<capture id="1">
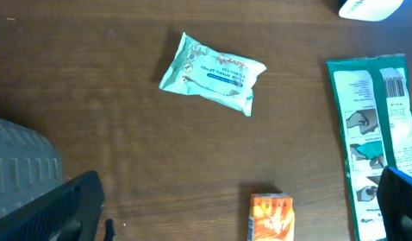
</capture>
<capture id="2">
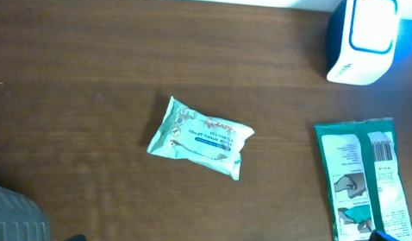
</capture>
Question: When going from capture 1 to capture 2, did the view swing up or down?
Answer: Up

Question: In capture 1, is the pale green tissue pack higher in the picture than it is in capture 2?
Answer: Yes

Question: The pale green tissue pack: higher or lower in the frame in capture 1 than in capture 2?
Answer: Higher

